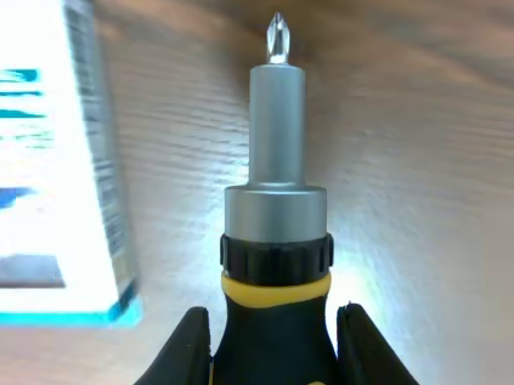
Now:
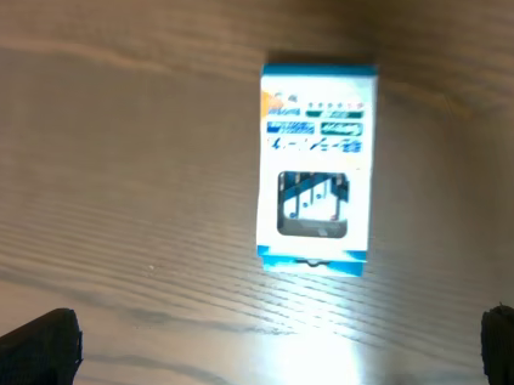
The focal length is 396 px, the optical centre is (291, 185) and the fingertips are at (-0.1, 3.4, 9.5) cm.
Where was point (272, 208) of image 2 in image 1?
out of view
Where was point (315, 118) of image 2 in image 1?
out of view
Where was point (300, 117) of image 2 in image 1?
out of view
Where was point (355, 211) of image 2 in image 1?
[82, 247]
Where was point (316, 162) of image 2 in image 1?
out of view
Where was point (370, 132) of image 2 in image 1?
[73, 107]
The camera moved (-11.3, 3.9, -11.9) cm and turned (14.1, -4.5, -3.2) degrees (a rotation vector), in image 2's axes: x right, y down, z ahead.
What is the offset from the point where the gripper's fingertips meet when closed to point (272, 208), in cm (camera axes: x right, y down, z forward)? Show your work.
Match in image 1: out of view, so can't triangulate
Depth ~ 27.1 cm
Right of the camera = (x - centre x) * depth / focal length = (272 - 291) * 27.1 / 396 = -1.3 cm
Down from the camera = (y - centre y) * depth / focal length = (208 - 185) * 27.1 / 396 = 1.6 cm
Offset = (right, down, depth) - fingertips = (-1.3, 1.6, 27.1) - (-0.1, 3.4, 9.5) = (-1.2, -1.8, 17.6) cm
Between the fingers? no
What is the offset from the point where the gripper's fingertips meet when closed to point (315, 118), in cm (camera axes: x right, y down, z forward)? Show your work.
Match in image 1: out of view, so can't triangulate
Depth ~ 26.1 cm
Right of the camera = (x - centre x) * depth / focal length = (315 - 291) * 26.1 / 396 = 1.6 cm
Down from the camera = (y - centre y) * depth / focal length = (118 - 185) * 26.1 / 396 = -4.4 cm
Offset = (right, down, depth) - fingertips = (1.6, -4.4, 26.1) - (-0.1, 3.4, 9.5) = (1.7, -7.8, 16.6) cm
Between the fingers? no
